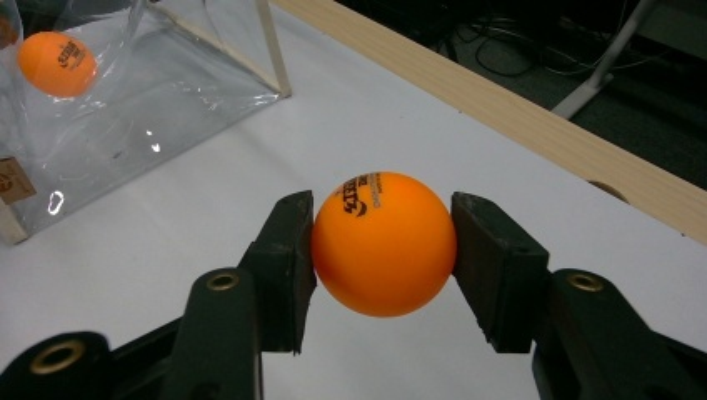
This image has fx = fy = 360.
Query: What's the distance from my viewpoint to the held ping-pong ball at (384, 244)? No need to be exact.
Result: 8 centimetres, roughly.
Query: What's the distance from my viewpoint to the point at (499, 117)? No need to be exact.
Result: 38 centimetres, roughly.
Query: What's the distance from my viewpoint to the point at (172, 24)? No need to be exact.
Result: 43 centimetres, roughly.
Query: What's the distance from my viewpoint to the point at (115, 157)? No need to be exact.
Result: 31 centimetres, roughly.
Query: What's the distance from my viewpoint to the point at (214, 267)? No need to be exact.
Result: 25 centimetres, roughly.
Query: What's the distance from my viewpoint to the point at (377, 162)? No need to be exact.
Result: 31 centimetres, roughly.
